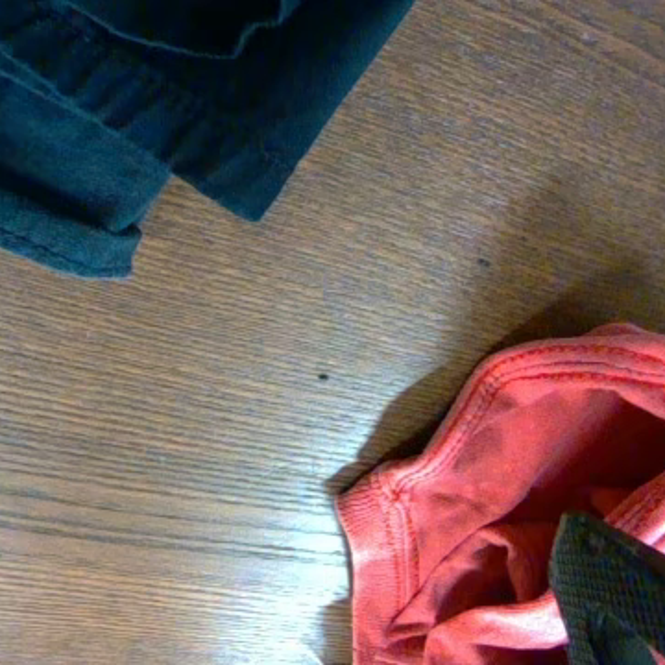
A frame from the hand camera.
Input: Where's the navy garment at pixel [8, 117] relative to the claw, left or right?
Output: From what I can see, left.
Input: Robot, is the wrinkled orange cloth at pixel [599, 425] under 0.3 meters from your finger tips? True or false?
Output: True
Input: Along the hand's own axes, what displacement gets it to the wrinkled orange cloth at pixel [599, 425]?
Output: Move 0.095 meters right, 0.026 meters down and 0.070 meters forward.
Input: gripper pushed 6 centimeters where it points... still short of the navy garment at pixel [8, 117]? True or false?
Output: False
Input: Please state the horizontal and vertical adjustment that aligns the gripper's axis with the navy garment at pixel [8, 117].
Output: The in-plane displacement from the gripper axis to the navy garment at pixel [8, 117] amounts to 0.043 meters left and 0.061 meters up.
